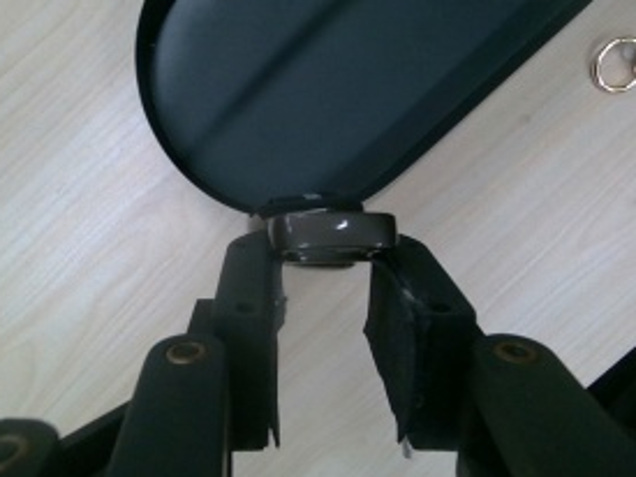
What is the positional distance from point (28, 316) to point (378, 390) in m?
0.21

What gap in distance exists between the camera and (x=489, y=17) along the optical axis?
278 millimetres

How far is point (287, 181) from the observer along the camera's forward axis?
0.28 m

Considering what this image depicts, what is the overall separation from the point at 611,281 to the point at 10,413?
0.36 meters

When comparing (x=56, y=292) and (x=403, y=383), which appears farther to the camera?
(x=56, y=292)

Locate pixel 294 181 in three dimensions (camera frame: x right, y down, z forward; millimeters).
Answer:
(-14, -32, 281)

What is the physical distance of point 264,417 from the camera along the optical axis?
0.08m

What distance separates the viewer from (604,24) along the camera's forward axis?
0.29 meters

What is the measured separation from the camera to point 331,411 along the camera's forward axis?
0.998 feet

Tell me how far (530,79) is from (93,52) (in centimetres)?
23.8

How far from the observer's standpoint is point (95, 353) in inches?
11.10

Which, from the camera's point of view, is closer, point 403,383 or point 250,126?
point 403,383

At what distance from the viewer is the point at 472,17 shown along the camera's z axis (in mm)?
277

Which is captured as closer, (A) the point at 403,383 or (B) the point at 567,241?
(A) the point at 403,383

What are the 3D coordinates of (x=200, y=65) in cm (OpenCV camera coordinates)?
(-6.4, -9.2, 26.4)

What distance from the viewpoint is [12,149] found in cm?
26.0

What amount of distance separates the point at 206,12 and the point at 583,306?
27.3cm

